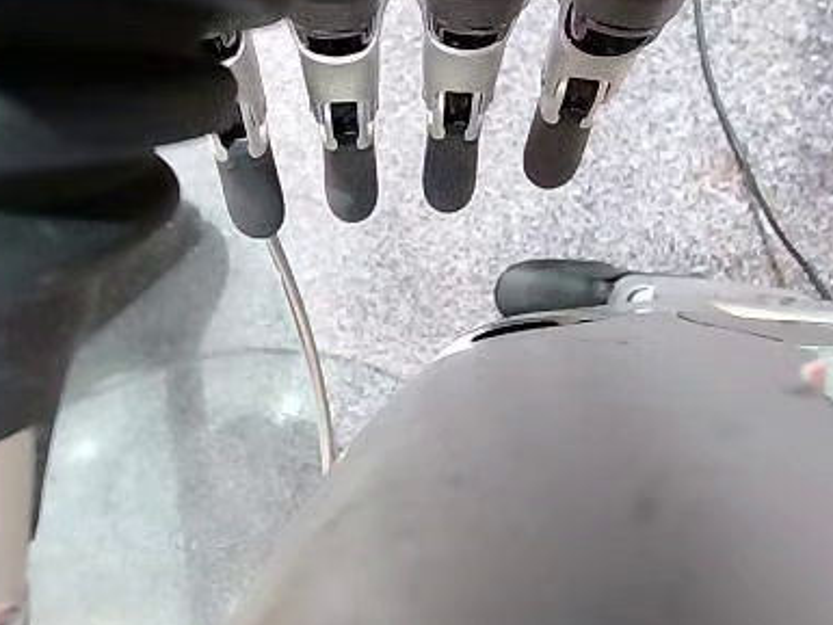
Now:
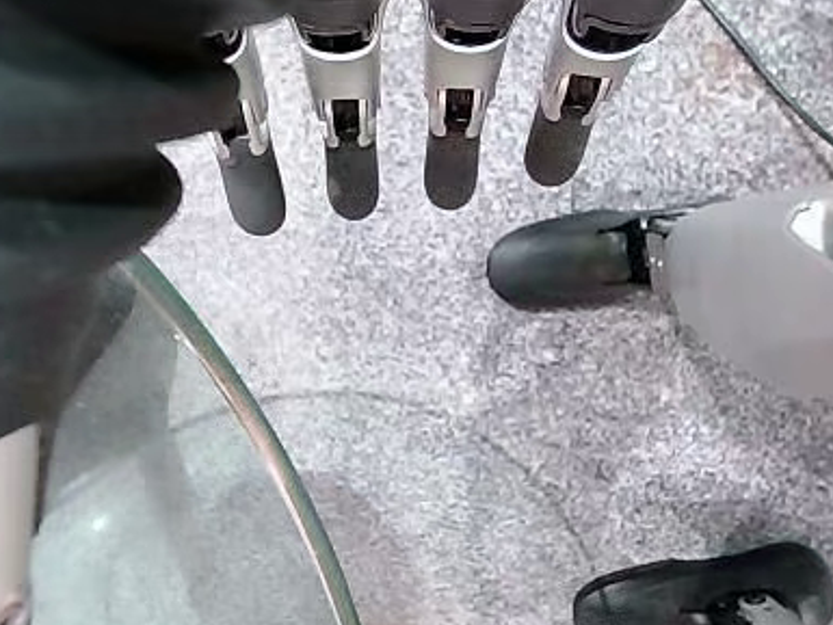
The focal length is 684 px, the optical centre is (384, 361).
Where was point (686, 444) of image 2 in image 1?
hidden
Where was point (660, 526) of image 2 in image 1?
hidden
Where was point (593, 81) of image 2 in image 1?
on the gripper
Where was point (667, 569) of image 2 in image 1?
hidden
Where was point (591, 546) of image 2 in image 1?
hidden
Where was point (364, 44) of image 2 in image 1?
on the gripper
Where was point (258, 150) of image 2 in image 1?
on the gripper
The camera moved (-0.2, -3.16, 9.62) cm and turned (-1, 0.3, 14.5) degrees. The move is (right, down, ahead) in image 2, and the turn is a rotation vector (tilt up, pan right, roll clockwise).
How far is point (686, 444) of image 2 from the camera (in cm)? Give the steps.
Same point in image 1: hidden, so can't triangulate
Estimated depth ≈ 55.3 cm
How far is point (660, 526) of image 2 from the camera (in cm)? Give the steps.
Same point in image 1: hidden, so can't triangulate
Estimated depth ≈ 56.8 cm
